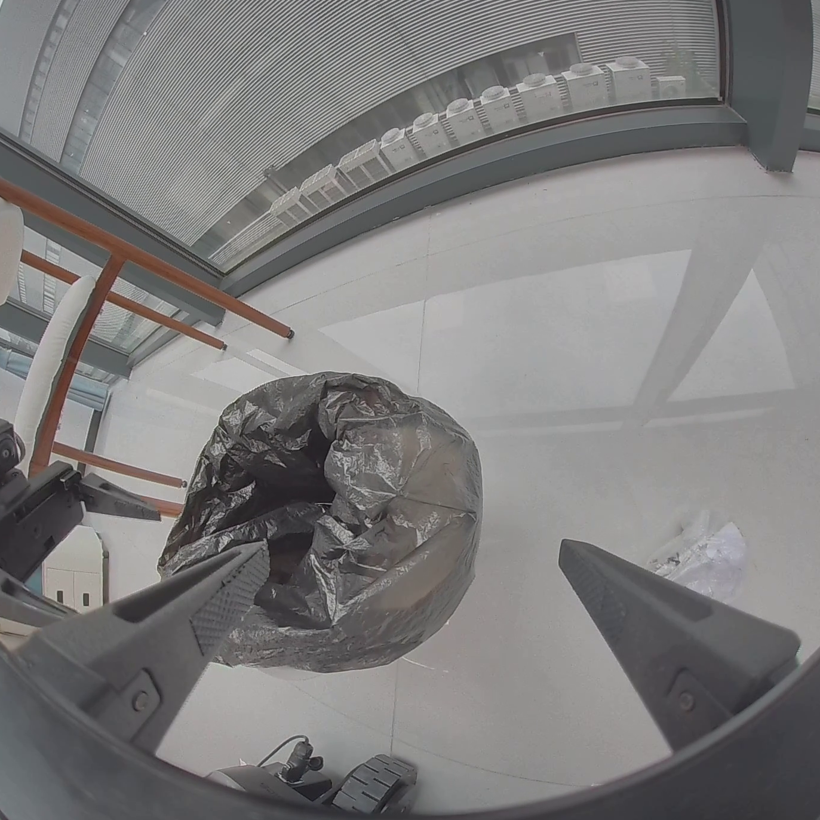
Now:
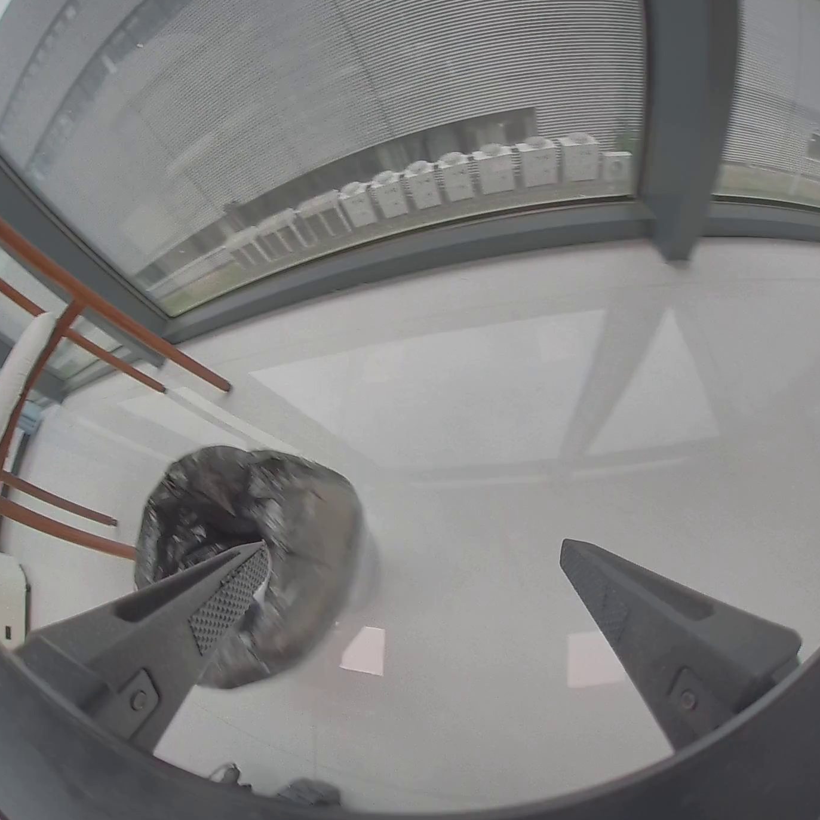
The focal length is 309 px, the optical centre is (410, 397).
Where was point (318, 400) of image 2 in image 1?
[390, 334]
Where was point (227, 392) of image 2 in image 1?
[289, 339]
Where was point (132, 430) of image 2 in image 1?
[195, 391]
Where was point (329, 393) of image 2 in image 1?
[402, 326]
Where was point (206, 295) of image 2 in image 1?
[256, 244]
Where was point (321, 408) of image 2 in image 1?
[393, 342]
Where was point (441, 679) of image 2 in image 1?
[541, 648]
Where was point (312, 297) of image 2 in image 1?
[371, 228]
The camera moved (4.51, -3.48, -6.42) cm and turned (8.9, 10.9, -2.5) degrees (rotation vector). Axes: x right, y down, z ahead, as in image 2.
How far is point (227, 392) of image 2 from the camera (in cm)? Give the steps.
Match in image 1: (289, 339)
Lens distortion: too large to triangulate
Depth by eye ≈ 68.6 cm
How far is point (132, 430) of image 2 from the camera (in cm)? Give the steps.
Match in image 1: (195, 391)
Lens distortion: too large to triangulate
Depth by eye ≈ 79.0 cm
